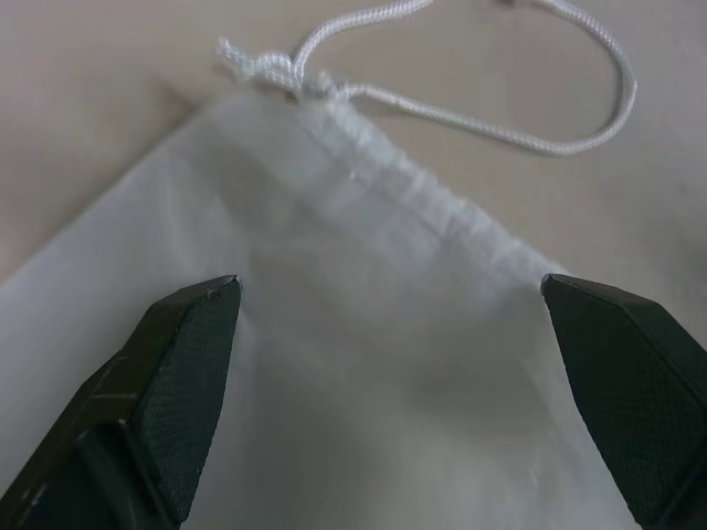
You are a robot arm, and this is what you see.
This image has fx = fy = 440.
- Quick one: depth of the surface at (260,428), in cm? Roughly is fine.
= 9
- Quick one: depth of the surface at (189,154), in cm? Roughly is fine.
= 11
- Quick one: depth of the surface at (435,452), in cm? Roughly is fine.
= 9
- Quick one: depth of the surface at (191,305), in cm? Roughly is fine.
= 8
